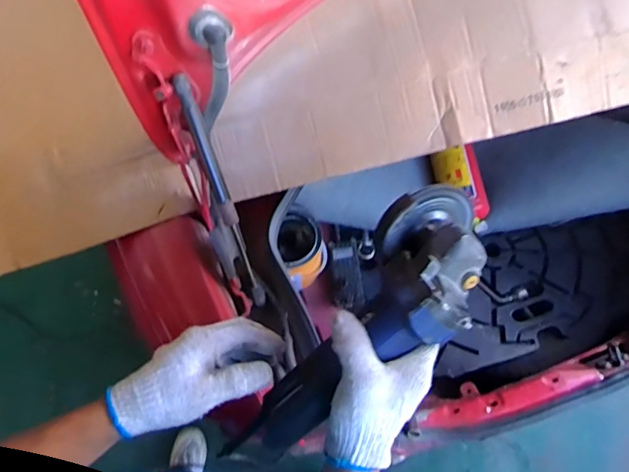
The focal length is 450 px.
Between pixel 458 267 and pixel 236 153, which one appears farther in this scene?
pixel 236 153

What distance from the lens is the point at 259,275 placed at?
2.036 feet

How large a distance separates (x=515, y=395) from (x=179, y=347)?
2.261 ft

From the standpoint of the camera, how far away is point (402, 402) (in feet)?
1.214

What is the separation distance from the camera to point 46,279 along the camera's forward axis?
5.308 ft

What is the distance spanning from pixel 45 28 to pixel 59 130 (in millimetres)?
170

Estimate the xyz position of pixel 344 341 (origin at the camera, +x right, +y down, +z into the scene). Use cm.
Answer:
(2.6, 8.8, 37.5)

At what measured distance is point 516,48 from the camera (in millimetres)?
597

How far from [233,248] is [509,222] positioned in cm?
81.6

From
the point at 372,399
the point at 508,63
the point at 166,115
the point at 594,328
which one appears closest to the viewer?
the point at 372,399

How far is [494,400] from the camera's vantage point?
83.1 centimetres

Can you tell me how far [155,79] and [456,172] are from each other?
81.4cm

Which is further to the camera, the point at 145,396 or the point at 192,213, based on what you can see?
the point at 192,213

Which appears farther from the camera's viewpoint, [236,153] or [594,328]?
[594,328]

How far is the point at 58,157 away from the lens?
2.062 ft

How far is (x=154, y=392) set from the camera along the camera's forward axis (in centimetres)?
38.8

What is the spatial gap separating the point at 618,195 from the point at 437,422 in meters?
0.762

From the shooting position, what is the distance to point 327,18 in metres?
0.586

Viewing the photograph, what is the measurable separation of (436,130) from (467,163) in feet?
1.781

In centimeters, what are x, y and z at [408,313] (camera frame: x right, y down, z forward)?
(7.7, 6.3, 36.5)

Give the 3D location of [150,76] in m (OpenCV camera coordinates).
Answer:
(-0.178, -0.173, 0.484)

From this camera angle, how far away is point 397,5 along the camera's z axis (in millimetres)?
589

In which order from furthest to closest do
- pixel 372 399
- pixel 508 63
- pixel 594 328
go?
1. pixel 594 328
2. pixel 508 63
3. pixel 372 399
